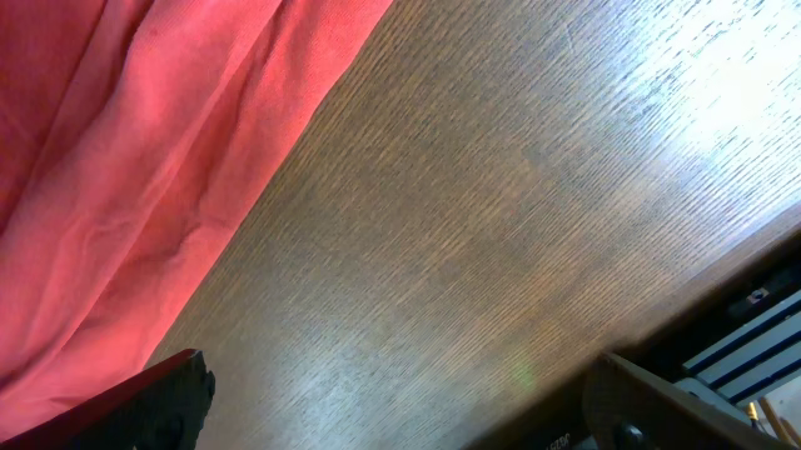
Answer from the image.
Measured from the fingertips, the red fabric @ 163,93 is 13.7 cm away.
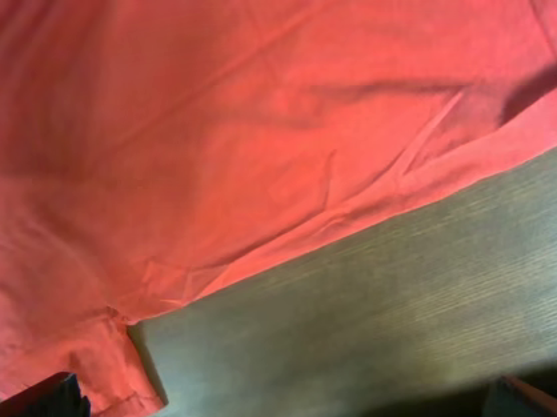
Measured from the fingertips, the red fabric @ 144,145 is 30.2 cm away.
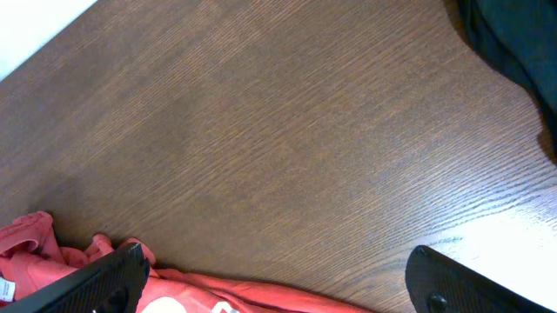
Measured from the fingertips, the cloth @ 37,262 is 31.7 cm away.
